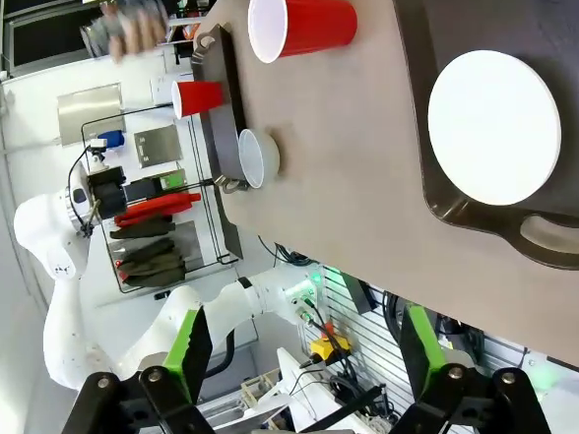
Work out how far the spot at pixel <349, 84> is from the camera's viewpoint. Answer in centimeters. 43.0 cm
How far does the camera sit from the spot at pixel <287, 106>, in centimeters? 58.0 cm
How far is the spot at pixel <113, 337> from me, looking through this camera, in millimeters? 4403 mm
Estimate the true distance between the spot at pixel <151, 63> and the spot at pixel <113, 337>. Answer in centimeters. 367.4 cm
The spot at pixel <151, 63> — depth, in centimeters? 392.1 cm
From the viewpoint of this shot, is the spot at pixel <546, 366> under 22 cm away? no
